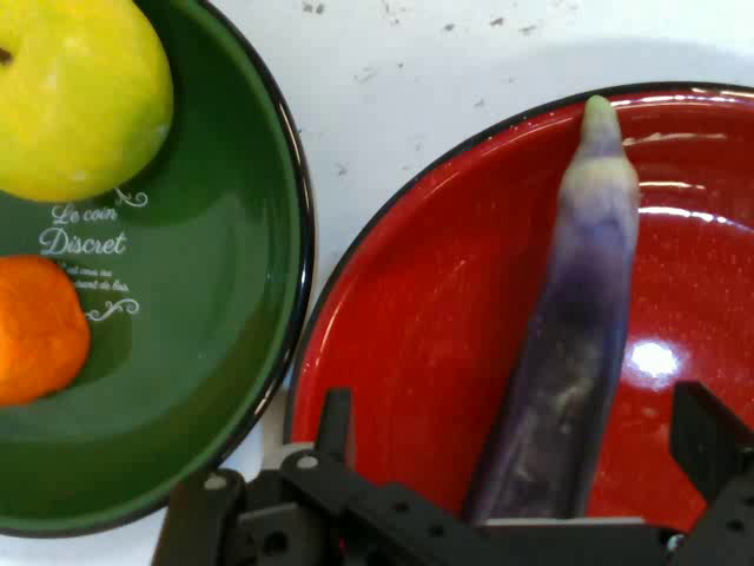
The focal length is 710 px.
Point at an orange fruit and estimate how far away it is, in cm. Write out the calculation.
Pixel: (35, 330)
Endpoints: (45, 258), (45, 395)
Size in the image = 395 - 258 = 137 px
Actual size ≈ 5.4 cm
Distance = focal length × actual size / size in the image = 710 × 5.4 / 137 = 28.0 cm
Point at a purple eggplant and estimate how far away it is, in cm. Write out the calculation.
Pixel: (577, 318)
Endpoints: (535, 309), (627, 335)
Size in the image = √((627 - 535)² + (335 - 309)²) = 96 px
Actual size ≈ 2.9 cm
Distance = focal length × actual size / size in the image = 710 × 2.9 / 96 = 21.4 cm
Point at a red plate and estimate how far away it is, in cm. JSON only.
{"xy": [423, 330], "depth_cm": 27.3}
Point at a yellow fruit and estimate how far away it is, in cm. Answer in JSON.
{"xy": [72, 94], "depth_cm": 23.0}
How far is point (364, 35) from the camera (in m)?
0.284
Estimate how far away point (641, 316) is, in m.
0.261
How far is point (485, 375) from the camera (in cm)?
27.1
